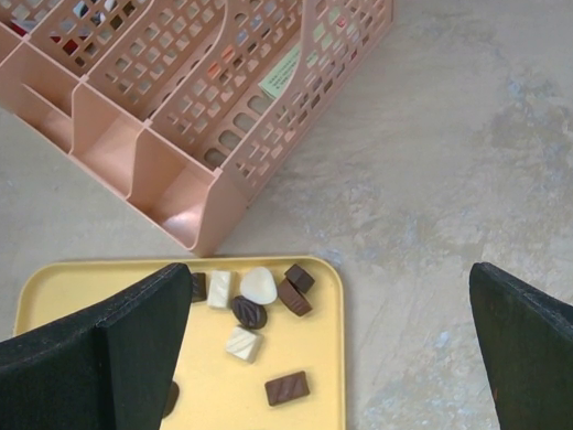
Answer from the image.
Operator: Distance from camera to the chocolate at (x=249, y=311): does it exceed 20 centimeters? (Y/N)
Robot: Y.
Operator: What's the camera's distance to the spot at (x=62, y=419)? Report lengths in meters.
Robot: 0.082 meters.
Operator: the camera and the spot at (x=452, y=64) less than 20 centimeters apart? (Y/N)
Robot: N.
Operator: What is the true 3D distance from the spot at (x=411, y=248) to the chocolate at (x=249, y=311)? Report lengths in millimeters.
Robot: 156 millimeters.
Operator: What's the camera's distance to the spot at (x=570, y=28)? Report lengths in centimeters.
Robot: 46.5 centimeters.
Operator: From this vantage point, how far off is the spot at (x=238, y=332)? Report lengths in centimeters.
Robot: 42.2 centimeters.
